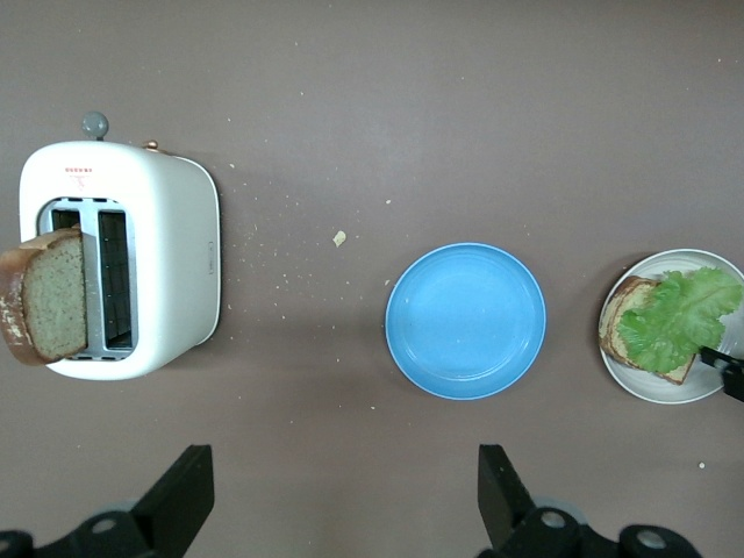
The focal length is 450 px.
Prompt: If this photo were mirrored horizontally, on which side of the gripper would the white toaster appear, left or right?
A) right
B) left
Response: A

Prompt: When the white toaster is dragged toward the photo's centre, which side of it leads, right or left?
A) left
B) right
Response: B

